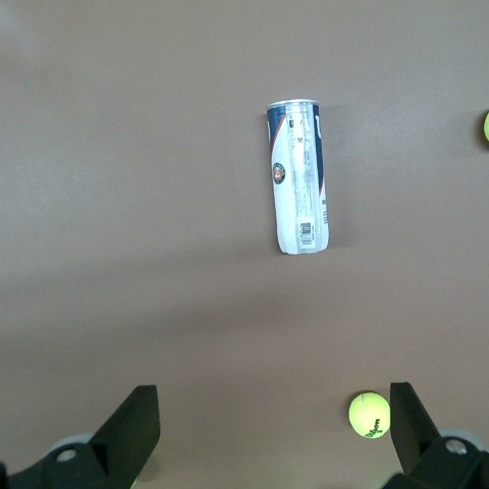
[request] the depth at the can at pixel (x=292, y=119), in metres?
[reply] Approximately 0.524 m.
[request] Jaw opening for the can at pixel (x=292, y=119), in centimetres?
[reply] 7.3 cm or so.
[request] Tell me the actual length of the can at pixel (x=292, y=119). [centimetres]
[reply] Roughly 20.7 cm.
